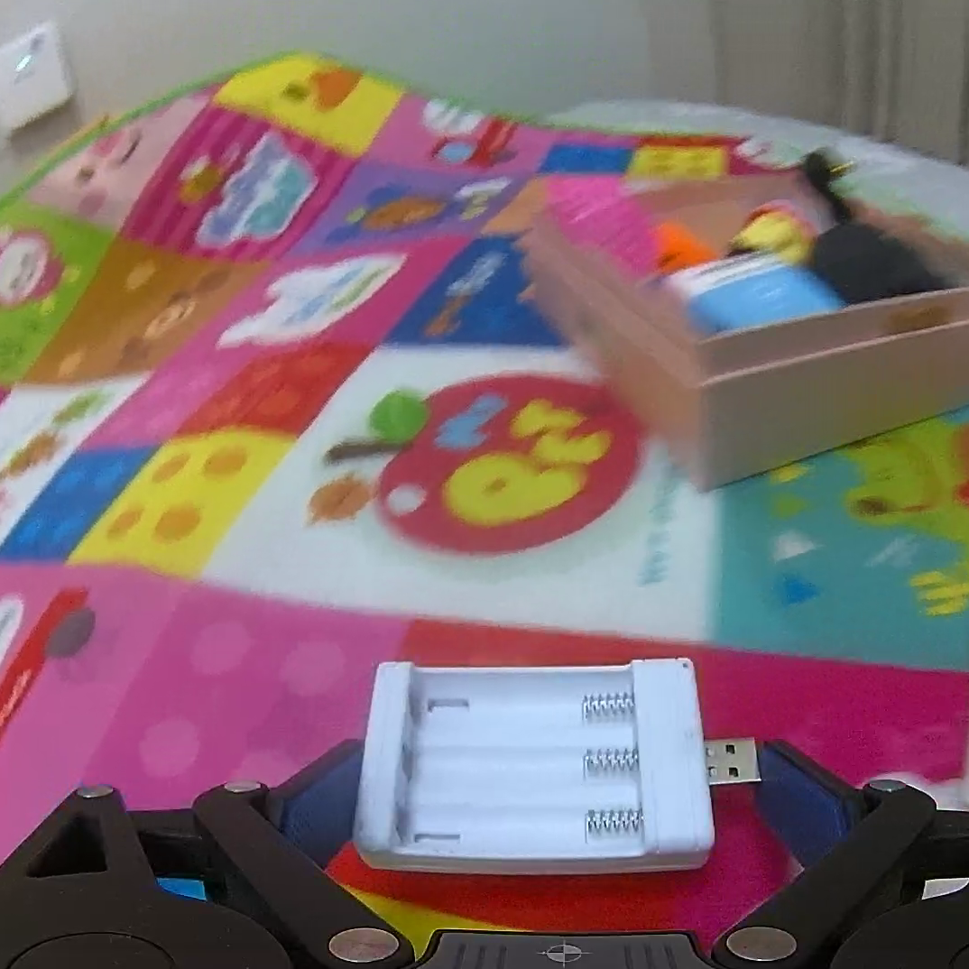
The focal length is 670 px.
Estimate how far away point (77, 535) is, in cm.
28.3
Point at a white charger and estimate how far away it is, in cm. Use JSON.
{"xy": [492, 770], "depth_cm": 13.7}
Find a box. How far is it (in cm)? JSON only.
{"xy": [757, 399], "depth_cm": 23.4}
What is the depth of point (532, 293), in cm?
39.4
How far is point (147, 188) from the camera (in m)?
0.507
